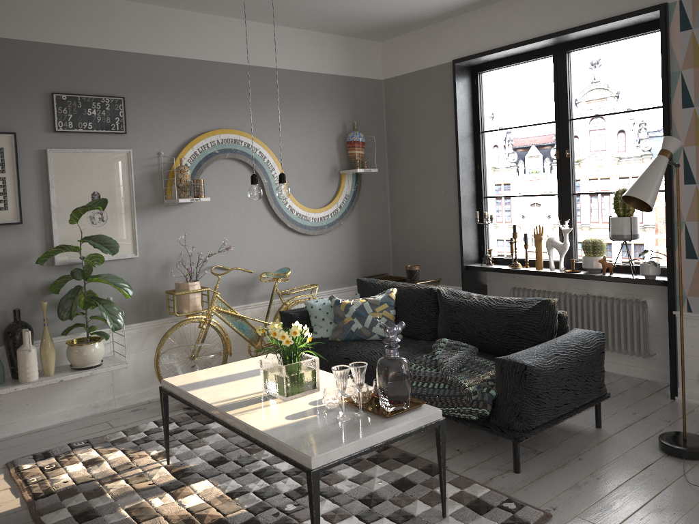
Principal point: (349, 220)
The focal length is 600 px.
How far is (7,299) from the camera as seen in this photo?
399cm

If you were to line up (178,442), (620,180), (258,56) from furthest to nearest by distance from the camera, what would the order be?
1. (620,180)
2. (258,56)
3. (178,442)

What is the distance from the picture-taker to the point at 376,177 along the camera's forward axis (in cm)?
605

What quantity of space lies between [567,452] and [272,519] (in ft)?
5.45

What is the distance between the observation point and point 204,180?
4878 millimetres

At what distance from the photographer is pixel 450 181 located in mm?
5499

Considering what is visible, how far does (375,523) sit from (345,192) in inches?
137

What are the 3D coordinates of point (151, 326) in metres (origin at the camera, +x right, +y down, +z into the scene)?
(-1.51, 0.81, 4.60)

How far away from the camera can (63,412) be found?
4.20 metres

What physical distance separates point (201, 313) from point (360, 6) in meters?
2.79

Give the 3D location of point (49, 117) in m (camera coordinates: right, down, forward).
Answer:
(-2.06, -0.71, 4.16)

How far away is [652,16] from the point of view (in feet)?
13.5

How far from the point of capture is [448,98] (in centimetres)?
545

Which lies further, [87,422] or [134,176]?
[134,176]

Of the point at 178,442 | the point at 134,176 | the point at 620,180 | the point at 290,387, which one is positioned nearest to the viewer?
the point at 290,387

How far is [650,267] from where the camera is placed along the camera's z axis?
13.5 ft

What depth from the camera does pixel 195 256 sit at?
15.9 ft

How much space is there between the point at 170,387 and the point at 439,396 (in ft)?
4.81

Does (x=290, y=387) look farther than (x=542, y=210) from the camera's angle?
No

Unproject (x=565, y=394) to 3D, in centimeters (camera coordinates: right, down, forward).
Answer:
(116, 93, 324)

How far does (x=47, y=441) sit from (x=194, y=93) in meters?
2.70

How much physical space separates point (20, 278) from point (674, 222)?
14.4 feet

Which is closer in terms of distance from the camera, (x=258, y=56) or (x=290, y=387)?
(x=290, y=387)
